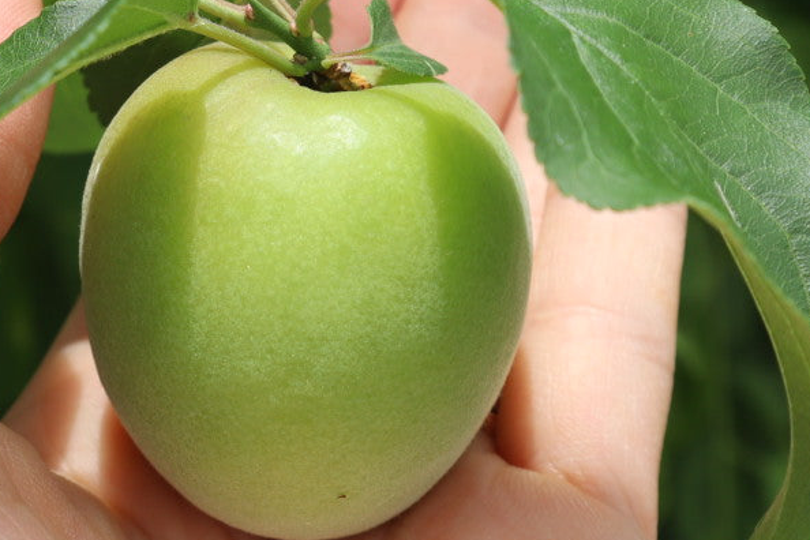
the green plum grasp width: 4.3 centimetres
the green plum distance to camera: 19.8 centimetres
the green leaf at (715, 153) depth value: 17.7 centimetres
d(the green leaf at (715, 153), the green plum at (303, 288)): 4.1 centimetres
